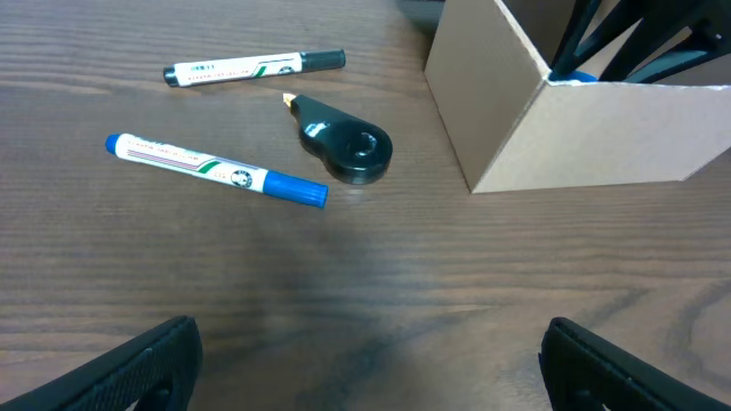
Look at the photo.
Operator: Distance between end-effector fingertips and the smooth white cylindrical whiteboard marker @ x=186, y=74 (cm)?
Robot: roughly 25.3 centimeters
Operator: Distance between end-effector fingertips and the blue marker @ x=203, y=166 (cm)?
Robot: roughly 17.4 centimeters
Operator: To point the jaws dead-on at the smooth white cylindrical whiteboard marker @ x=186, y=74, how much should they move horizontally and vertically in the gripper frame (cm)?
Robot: left by 13.2 centimeters; up by 4.0 centimeters
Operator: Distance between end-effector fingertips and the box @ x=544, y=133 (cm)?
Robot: roughly 17.0 centimeters
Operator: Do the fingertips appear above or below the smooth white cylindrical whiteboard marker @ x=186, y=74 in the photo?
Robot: below
